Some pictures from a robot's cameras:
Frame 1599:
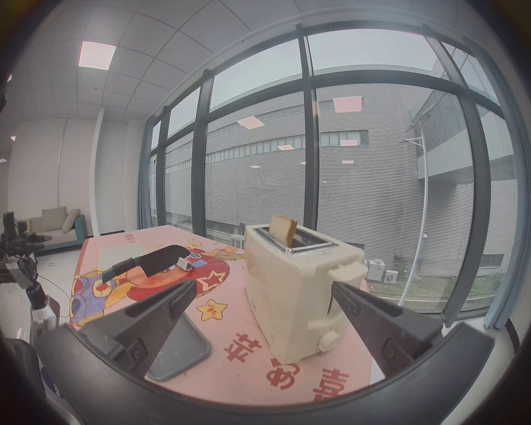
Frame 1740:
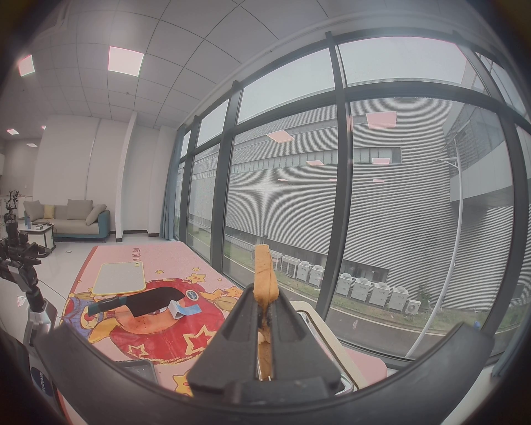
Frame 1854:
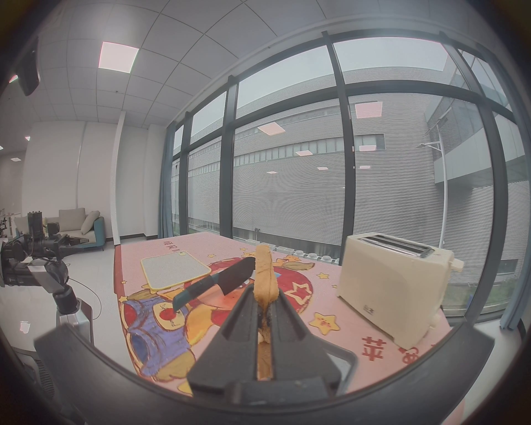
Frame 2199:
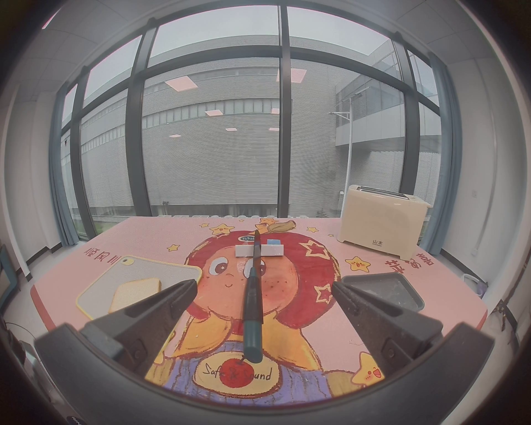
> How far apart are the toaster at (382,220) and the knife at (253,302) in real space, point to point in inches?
approx. 14.1 inches
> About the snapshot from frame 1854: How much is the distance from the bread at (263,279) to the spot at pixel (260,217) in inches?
approx. 62.1 inches
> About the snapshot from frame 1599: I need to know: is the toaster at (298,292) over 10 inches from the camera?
no
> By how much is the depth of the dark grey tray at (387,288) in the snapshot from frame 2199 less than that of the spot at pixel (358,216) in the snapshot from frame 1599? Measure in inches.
28.5 inches
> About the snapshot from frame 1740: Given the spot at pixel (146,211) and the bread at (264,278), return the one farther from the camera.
the spot at pixel (146,211)
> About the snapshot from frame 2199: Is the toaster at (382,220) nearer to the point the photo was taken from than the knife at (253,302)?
no
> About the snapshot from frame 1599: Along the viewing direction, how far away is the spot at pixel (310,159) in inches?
approx. 38.8 inches
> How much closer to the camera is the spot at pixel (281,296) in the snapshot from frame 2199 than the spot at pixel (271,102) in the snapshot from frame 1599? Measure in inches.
39.9 inches
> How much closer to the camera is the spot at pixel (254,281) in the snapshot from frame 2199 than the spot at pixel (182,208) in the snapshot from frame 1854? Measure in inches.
99.4 inches
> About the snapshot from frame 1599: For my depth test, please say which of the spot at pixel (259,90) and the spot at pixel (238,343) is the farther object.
the spot at pixel (259,90)
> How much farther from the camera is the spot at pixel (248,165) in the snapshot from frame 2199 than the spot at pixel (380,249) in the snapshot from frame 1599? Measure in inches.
14.0 inches
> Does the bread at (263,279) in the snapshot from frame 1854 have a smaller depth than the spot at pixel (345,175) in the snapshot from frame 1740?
yes
